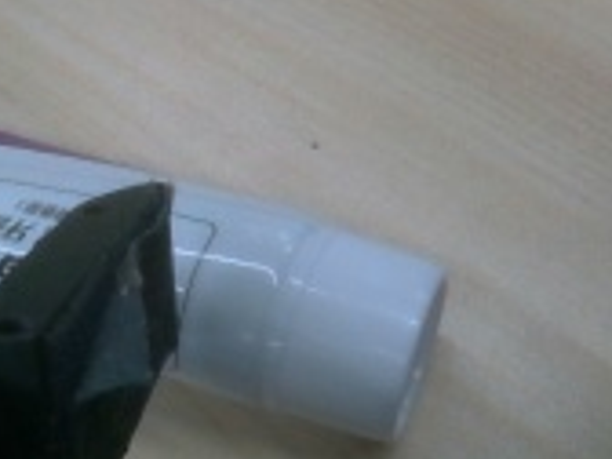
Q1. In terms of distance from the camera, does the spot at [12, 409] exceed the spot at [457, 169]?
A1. no

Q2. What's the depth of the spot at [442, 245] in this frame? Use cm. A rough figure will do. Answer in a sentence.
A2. That's 14 cm.

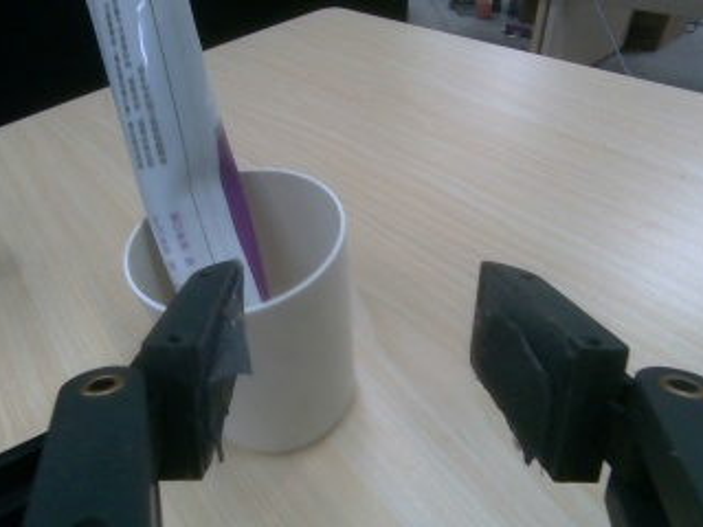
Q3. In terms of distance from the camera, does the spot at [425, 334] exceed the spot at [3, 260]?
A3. no

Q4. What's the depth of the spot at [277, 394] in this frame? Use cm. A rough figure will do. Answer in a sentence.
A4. That's 17 cm.

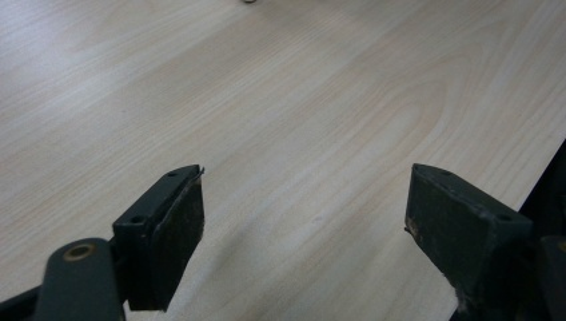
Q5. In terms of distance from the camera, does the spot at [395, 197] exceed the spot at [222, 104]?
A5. no

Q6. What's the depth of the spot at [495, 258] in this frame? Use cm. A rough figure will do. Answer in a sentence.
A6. That's 6 cm.

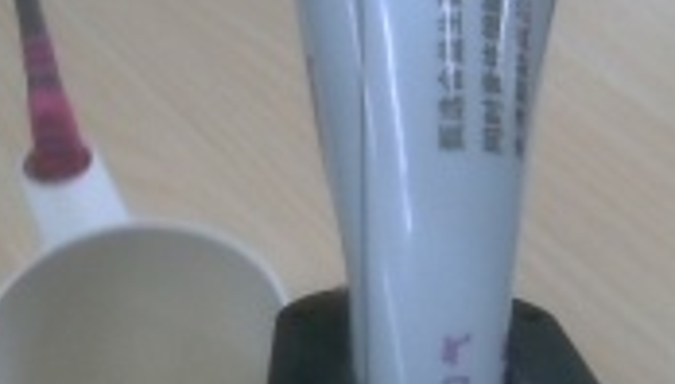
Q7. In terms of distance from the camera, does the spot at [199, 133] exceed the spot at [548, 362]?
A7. yes

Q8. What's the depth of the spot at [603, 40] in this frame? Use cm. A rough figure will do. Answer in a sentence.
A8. That's 46 cm.

